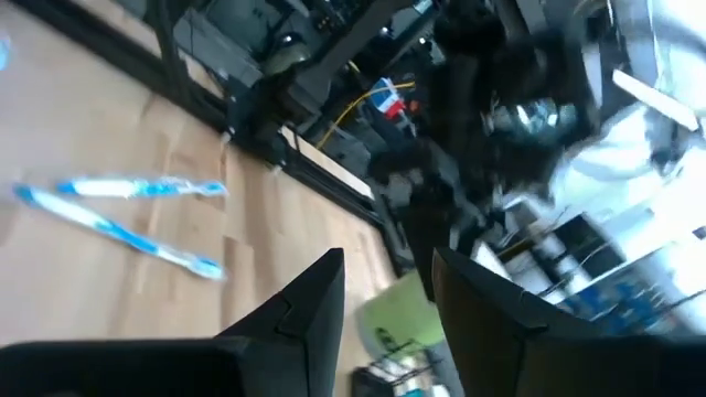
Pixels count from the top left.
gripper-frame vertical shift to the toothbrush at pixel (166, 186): 0.078 m down
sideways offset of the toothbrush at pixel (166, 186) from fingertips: 0.242 m to the left
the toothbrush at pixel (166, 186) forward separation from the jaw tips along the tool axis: 0.302 m
